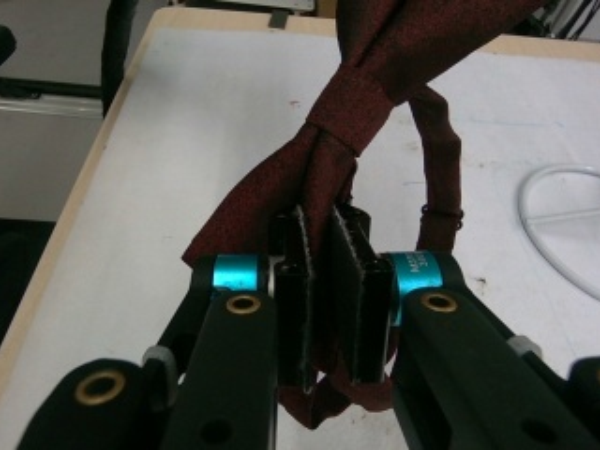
Input: Depth-wise, the point at <64, 263> or the point at <542, 135>: which comes first? Return JSON.
Output: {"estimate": "point at <64, 263>"}
Input: What is the Euclidean distance between the point at <272, 175> and the point at <64, 263>? Use cm. Return JSON.
Output: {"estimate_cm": 18.8}
Input: Please report the distance between the lens and the point at <272, 175>. Use cm. Return JSON.
Output: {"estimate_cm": 10.0}
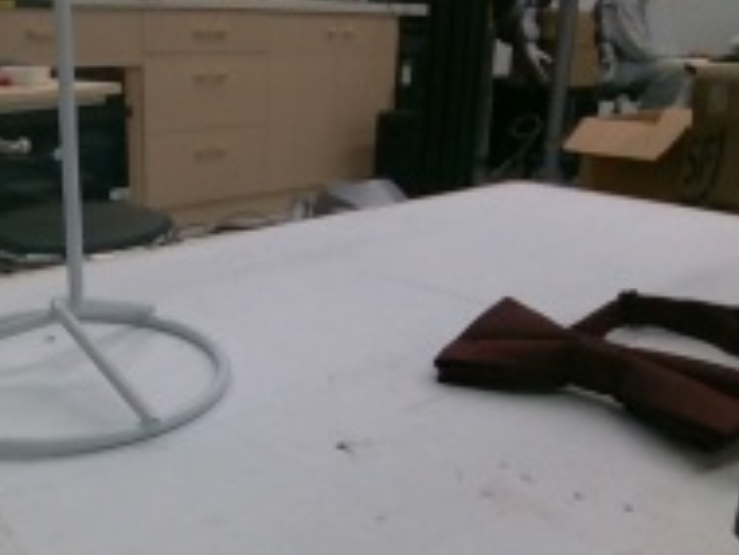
Input: Depth-wise, the point at <173, 412> or the point at <252, 220>: which comes first? Return JSON.
Output: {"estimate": "point at <173, 412>"}
Input: What is the Euclidean distance between the point at <283, 197> and the point at <518, 130>? Use cm. Return JSON.
Output: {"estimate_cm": 110.0}
Input: Please report the distance between the lens and the point at <518, 130>. Use cm. Return JSON.
Output: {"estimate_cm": 383.1}
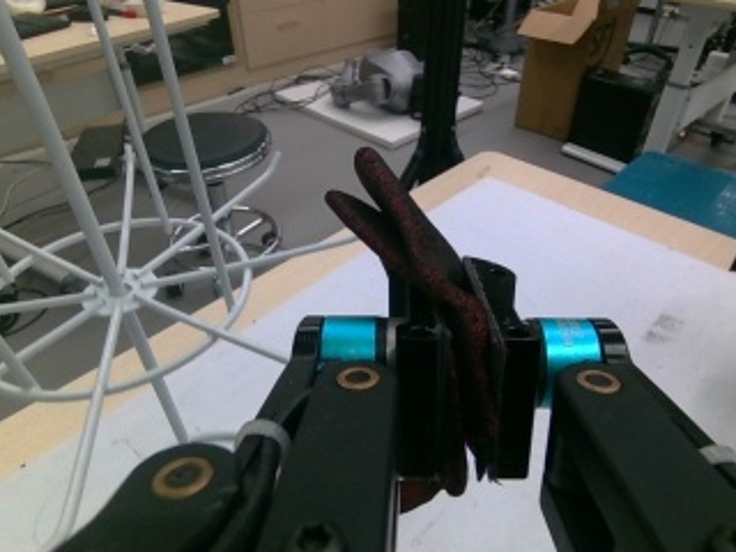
Input: Depth-wise, the dark red cloth at <417, 258> or the point at <1, 516>: which comes first? Return JSON.
Output: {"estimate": "dark red cloth at <417, 258>"}
Input: What is the Euclidean distance between the dark red cloth at <417, 258> and the point at <543, 173>? Use cm. Return JSON.
Output: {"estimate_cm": 71.2}
Input: Please report the distance between the lens and the point at <585, 109>. Use cm. Return JSON.
Output: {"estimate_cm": 208.0}
